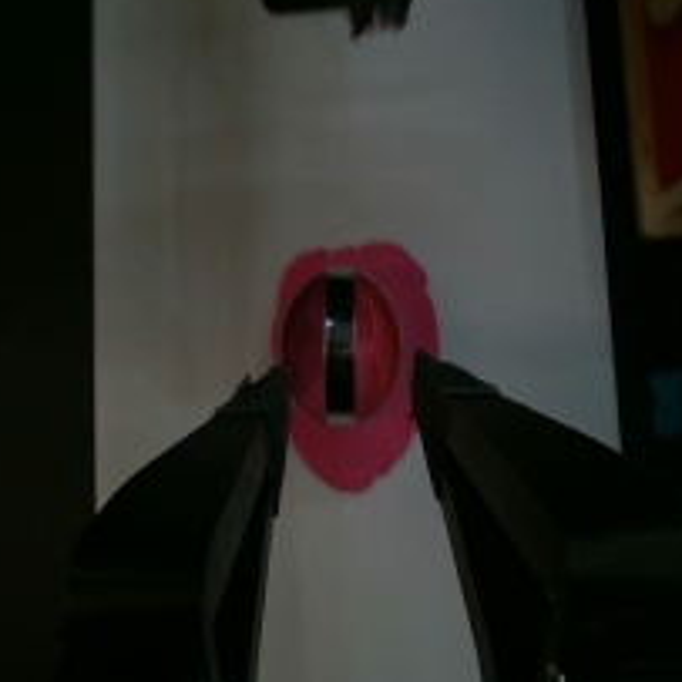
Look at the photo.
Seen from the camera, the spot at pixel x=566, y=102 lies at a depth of 28.3cm.
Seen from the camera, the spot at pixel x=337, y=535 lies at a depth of 27.0cm.
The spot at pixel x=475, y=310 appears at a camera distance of 27.7cm.
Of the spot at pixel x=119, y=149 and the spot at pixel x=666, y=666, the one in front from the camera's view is the spot at pixel x=666, y=666.
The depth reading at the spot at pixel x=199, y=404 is 27.4cm.
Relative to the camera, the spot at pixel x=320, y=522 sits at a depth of 27.0cm.
